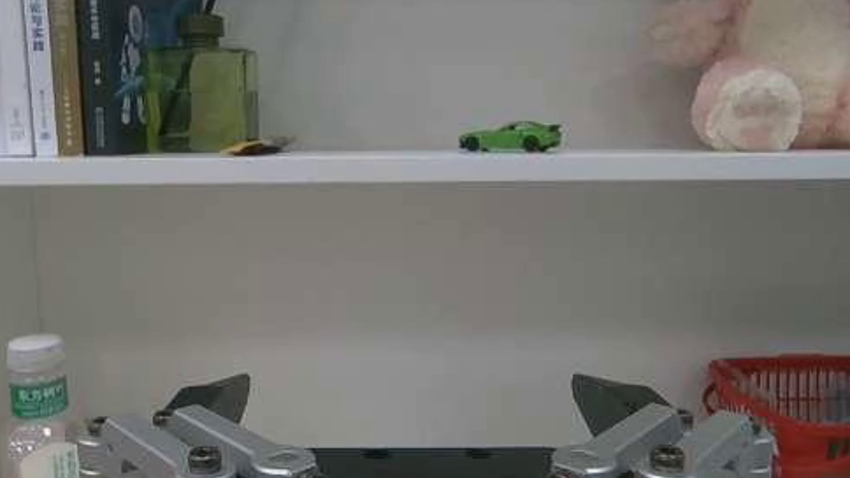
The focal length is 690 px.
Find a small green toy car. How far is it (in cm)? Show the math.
Pixel: (510, 137)
Edge pixels: (459, 137), (562, 137)
Apparent size = 562 − 459 = 103 px
True size ≈ 8.3 cm
Depth = focal length × true size / apparent size = 690 × 8.3 / 103 = 55.6 cm
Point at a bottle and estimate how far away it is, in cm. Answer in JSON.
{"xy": [46, 470], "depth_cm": 52.2}
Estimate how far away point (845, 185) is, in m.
0.73
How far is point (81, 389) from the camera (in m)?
0.75
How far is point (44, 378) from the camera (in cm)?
52.9
